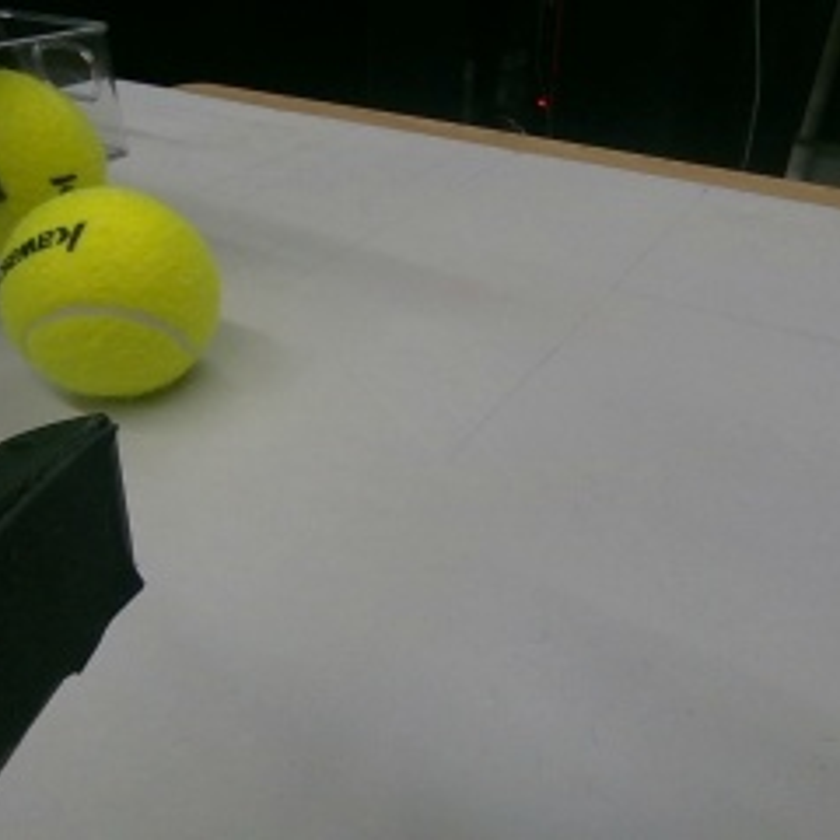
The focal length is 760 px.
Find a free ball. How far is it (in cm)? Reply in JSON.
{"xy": [113, 288], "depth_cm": 21.5}
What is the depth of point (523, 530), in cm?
20.4
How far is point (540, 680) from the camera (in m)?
0.166
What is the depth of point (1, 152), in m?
0.253
